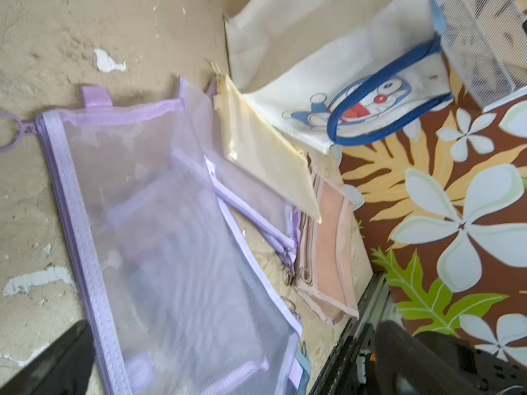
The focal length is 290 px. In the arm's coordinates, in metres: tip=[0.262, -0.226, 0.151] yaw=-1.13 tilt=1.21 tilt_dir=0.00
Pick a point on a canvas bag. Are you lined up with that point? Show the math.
Canvas bag: pixel (338, 15)
Spot straight below the gripper: (65, 347)
Gap right in the picture ~ 0.148 m
Gap up in the picture ~ 0.318 m
Picture right, in the arm's axes = (cos(yaw), sin(yaw)) = (cos(-1.13), sin(-1.13)) = (0.427, -0.904)
Picture up, in the arm's axes = (-sin(yaw), cos(yaw)) = (0.904, 0.427)
Move = gap right * picture right + gap up * picture up = 0.148 * (0.427, -0.904) + 0.318 * (0.904, 0.427) = (0.351, 0.002) m
Target = tip + move = (0.262, -0.226) + (0.351, 0.002) = (0.613, -0.224) m
Distance to move = sqrt(0.351**2 + 0.002**2) = 0.351 m
Lined up (within 0.02 m)? 0.351 >= 0.02, so no
